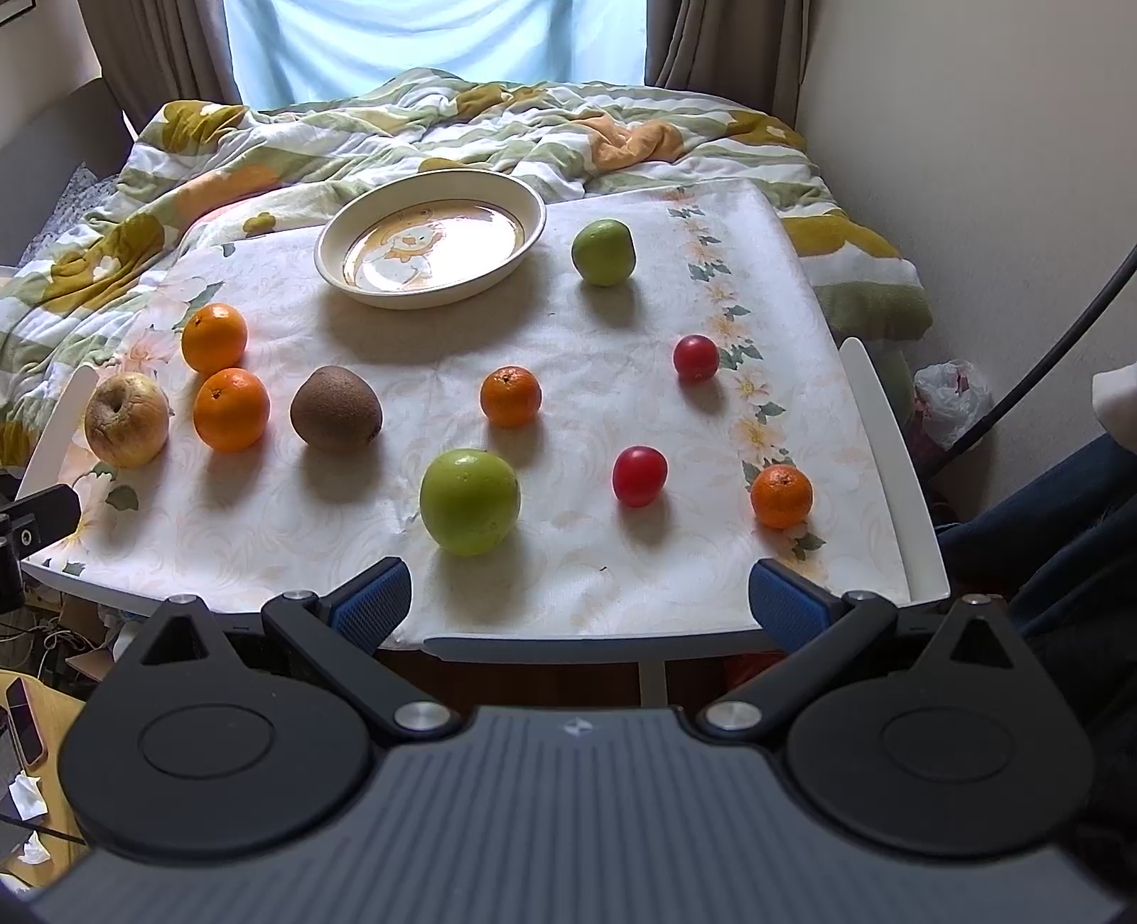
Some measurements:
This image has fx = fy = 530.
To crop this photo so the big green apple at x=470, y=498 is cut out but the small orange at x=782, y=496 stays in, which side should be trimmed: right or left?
left
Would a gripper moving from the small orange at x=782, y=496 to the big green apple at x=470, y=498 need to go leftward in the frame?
yes
